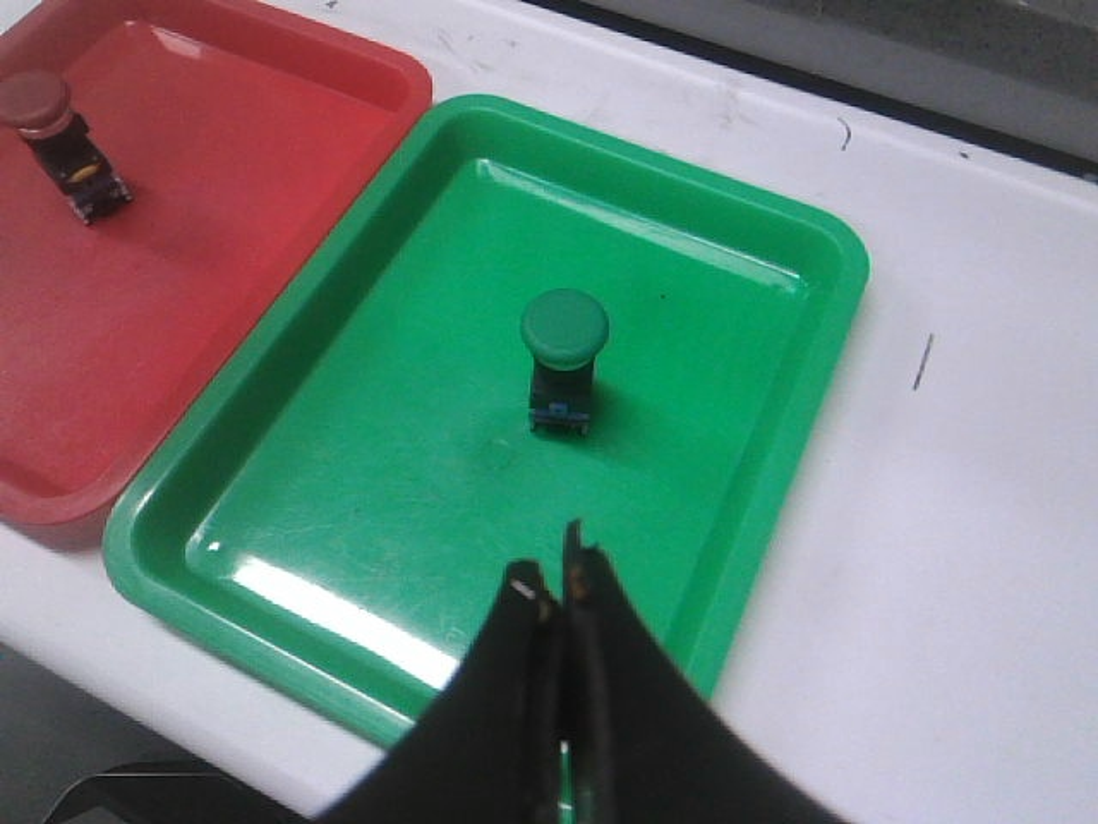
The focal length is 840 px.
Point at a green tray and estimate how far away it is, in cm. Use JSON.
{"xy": [326, 524], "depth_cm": 39.0}
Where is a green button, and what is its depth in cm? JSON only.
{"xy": [567, 325], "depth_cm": 35.9}
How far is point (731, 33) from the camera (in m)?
0.541
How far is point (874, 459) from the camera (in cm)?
41.4
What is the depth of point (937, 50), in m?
0.476
